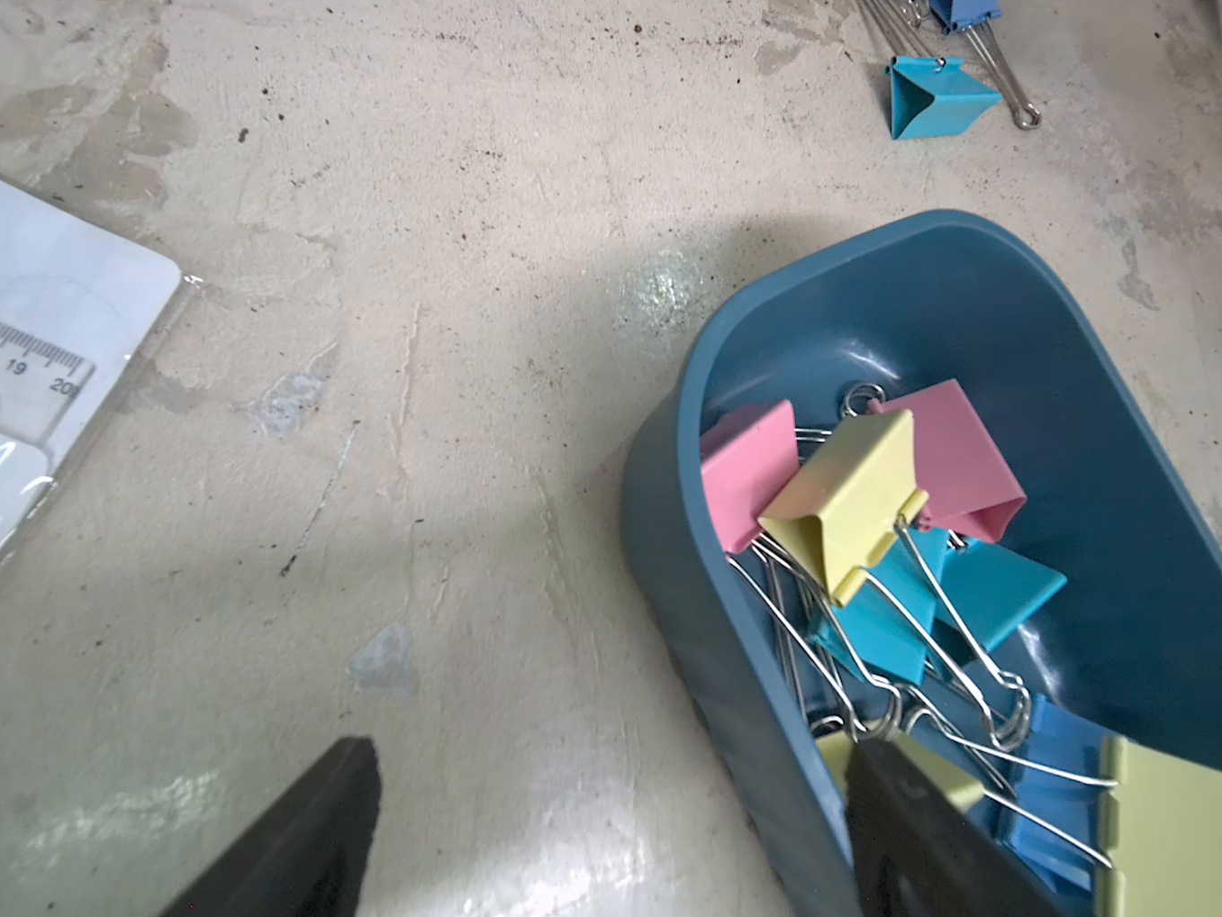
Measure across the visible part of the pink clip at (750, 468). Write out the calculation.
Physical span ~ 3.6 cm
Endpoints: (742, 407), (760, 532)
Span in pixels = sqrt((760 - 742)**2 + (532 - 407)**2) = 126 px
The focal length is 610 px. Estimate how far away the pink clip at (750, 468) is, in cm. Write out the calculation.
Distance from the camera = focal length * physical span / span in pixels = 610 * 3.6 / 126 = 17.4 cm
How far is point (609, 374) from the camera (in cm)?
19.4
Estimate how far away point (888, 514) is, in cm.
18.4
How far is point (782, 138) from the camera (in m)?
0.254
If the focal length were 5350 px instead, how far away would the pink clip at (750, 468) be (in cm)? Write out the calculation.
Distance from the camera = focal length * physical span / span in pixels = 5350 * 3.6 / 126 = 152.9 cm
